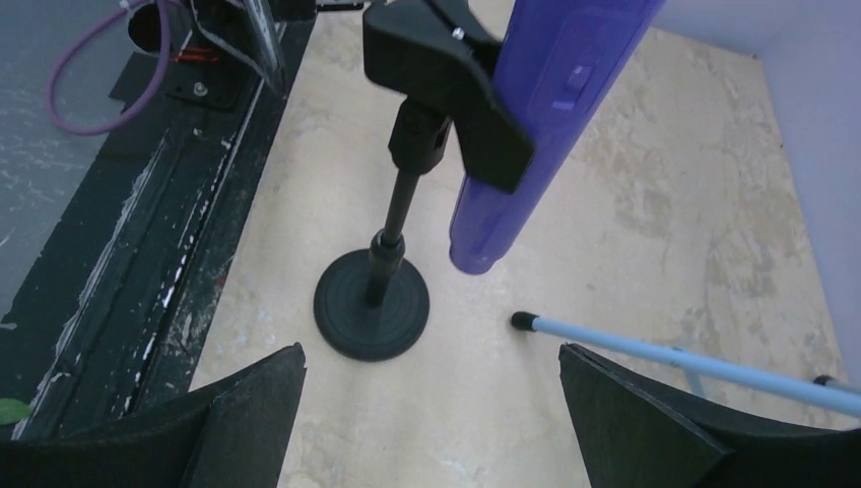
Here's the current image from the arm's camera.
left/right shift for the microphone near (537, 132) - 32 millimeters to the right
the microphone near (537, 132) range from camera - 132 millimeters
